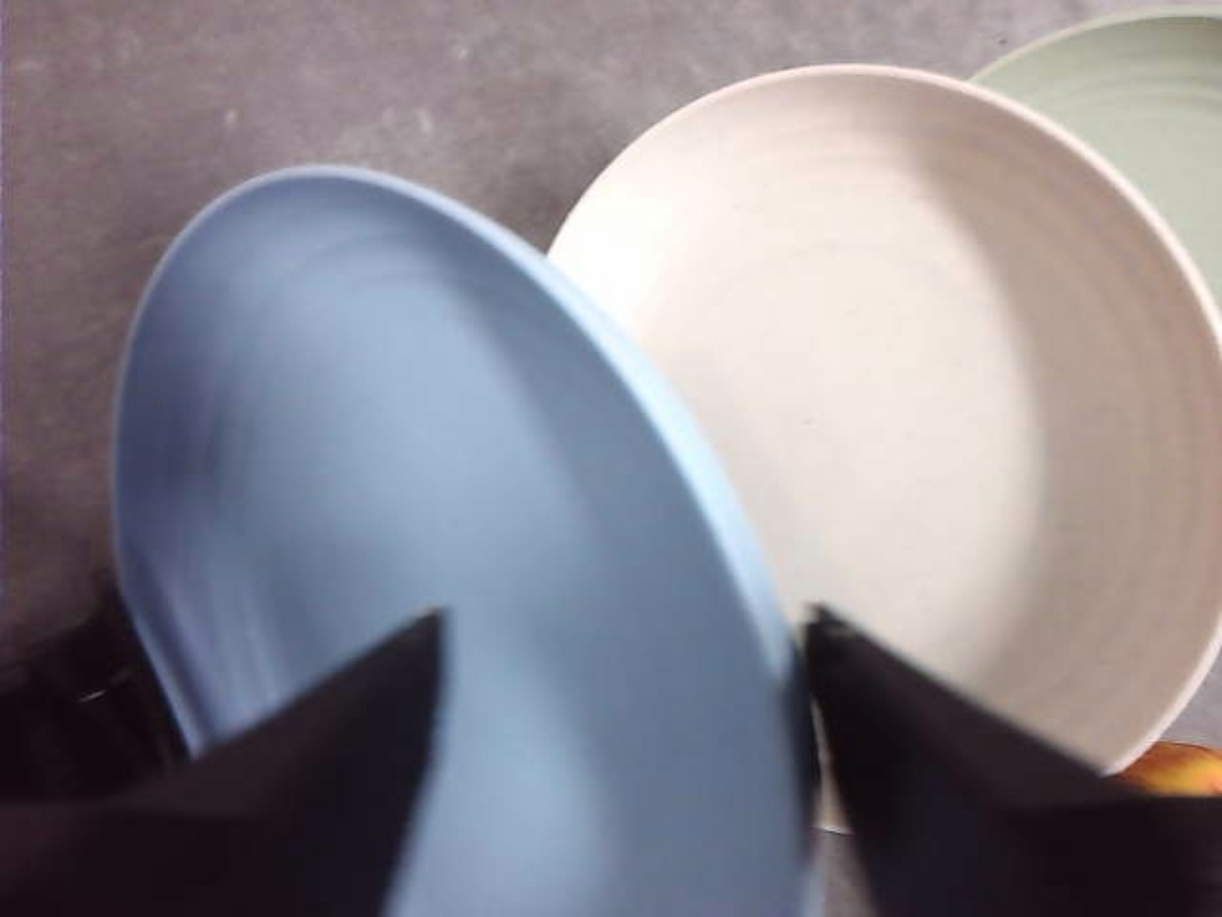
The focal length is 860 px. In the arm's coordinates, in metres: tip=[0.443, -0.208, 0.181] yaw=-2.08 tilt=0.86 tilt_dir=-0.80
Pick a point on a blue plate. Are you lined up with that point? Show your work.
Blue plate: pixel (442, 554)
Spot straight below the gripper: (576, 674)
Error right in the picture ≈ -0.024 m
Error up in the picture ≈ 0.027 m
Picture right, in the arm's axes = (cos(yaw), sin(yaw)) = (cos(-2.08), sin(-2.08)) = (-0.487, -0.873)
Picture up, in the arm's axes = (-sin(yaw), cos(yaw)) = (0.873, -0.487)
Move = error right × picture right + error up × picture up = -0.024 × (-0.487, -0.873) + 0.027 × (0.873, -0.487) = (0.035, 0.008) m
Goal = tip + move = (0.443, -0.208) + (0.035, 0.008) = (0.478, -0.200) m
Distance to move = √(0.035² + 0.008²) = 0.036 m
Lined up (within 0.02 m)? 0.036 ≥ 0.02, so no
